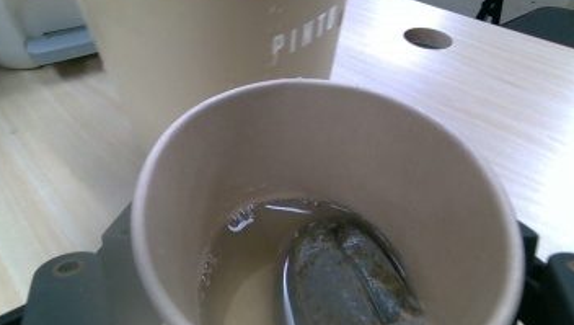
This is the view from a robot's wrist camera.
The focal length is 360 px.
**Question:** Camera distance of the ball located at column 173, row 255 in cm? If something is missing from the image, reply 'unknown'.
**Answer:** unknown

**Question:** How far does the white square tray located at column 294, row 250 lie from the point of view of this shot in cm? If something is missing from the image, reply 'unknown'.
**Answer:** unknown

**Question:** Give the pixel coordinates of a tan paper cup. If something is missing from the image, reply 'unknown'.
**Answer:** column 328, row 154

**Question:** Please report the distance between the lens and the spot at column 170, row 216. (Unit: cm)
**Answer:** Depth: 8.2 cm.

